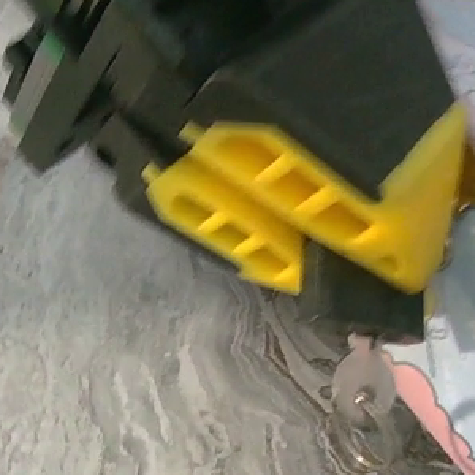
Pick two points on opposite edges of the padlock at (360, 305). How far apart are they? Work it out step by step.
Actual size ≈ 1.4 cm
Edge pixels: (353, 332), (370, 272)
Size in the image = √((370 − 353)² + (332 − 272)²) = 62 px
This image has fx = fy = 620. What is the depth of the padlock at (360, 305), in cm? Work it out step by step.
Distance from the camera = focal length × actual size / size in the image = 620 × 1.4 / 62 = 14.0 cm
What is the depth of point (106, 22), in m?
0.11
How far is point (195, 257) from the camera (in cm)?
25.5
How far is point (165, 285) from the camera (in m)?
0.24
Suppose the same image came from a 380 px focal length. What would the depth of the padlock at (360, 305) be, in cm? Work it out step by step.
Distance from the camera = focal length × actual size / size in the image = 380 × 1.4 / 62 = 8.6 cm
